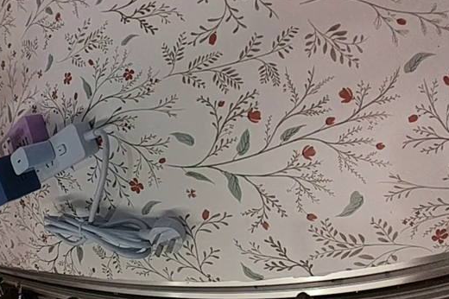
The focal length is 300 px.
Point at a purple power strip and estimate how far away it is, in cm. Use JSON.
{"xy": [29, 130], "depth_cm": 37.2}
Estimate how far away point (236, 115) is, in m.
0.26
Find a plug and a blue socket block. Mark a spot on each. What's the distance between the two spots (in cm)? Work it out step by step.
Plug: pixel (167, 234), depth ~ 29.3 cm
Blue socket block: pixel (6, 187), depth ~ 33.5 cm
Gap in the image plane ~ 21.8 cm
Depth gap = 33.5 - 29.3 = 4.2 cm
Total distance = sqrt(gap in the image plane**2 + depth gap**2) = sqrt(21.8**2 + 4.2**2) = 22.2 cm
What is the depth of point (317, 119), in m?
0.22
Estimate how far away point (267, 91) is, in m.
0.24
